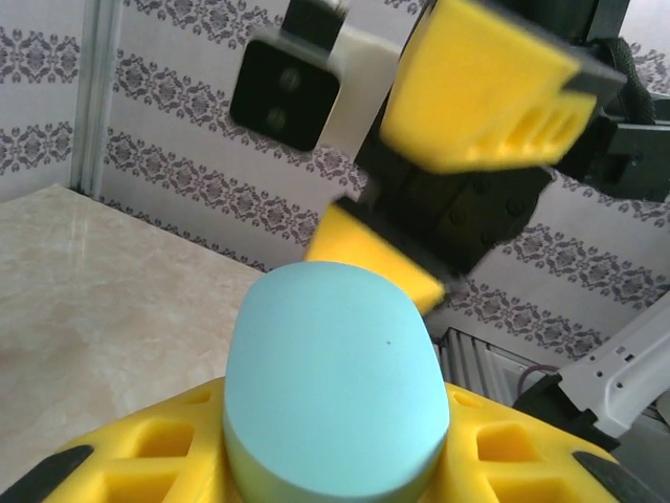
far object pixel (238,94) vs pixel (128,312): Pixel (128,312).
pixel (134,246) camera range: 63 cm.
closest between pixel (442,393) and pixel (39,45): Pixel (442,393).
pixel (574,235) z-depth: 66 cm.
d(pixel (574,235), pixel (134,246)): 69 cm.
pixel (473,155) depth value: 9 cm.
